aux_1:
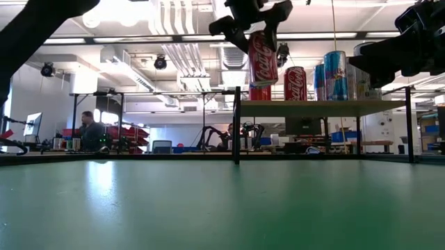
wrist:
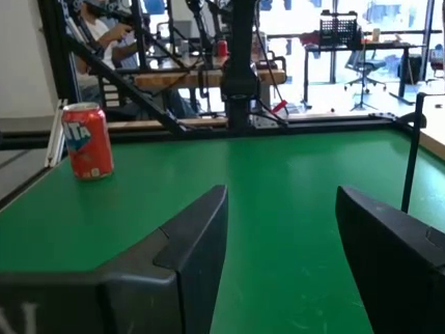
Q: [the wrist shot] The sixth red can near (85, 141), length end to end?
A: 130 mm.
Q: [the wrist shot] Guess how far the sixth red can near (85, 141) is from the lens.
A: 553 mm.
